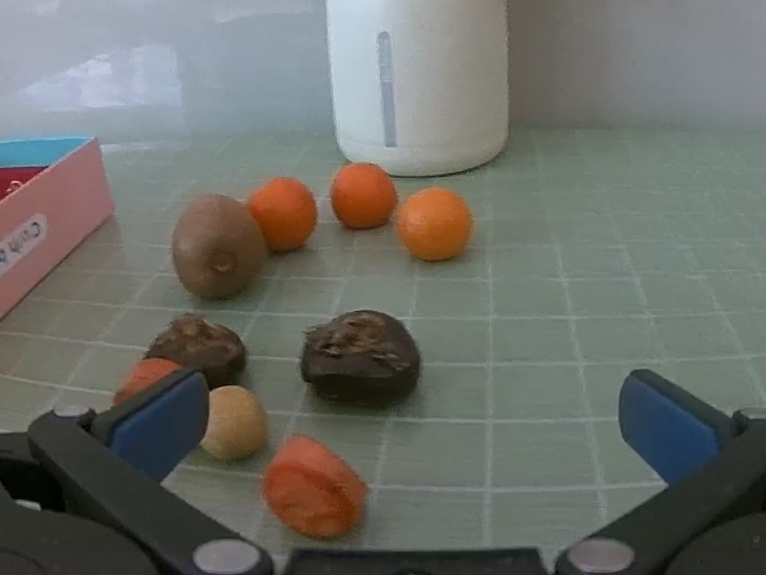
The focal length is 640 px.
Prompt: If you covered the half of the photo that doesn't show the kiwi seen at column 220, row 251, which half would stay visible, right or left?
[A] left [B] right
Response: [A]

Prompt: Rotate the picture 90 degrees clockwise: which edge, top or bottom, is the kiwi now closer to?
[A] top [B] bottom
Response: [A]

